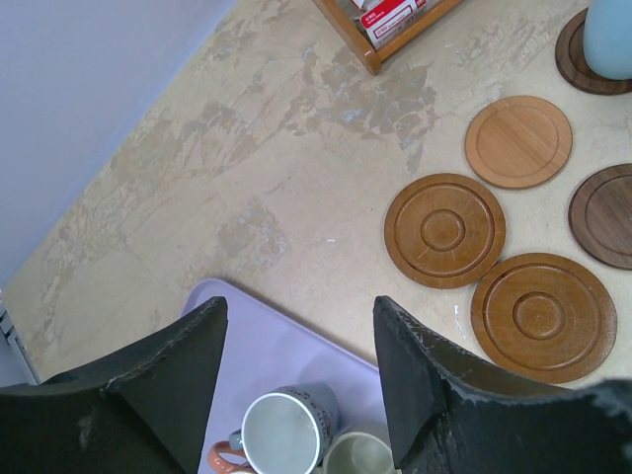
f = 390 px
[request] To centre the light-blue cup seen at (608, 19) by trimming the frame, which side should I trim, left or right?
A) left B) right
[reply] A
[request] Ignoring the half of the frame that the light-blue cup seen at (608, 19) is in, which half remains to look at, left or right?
A) left B) right
[reply] A
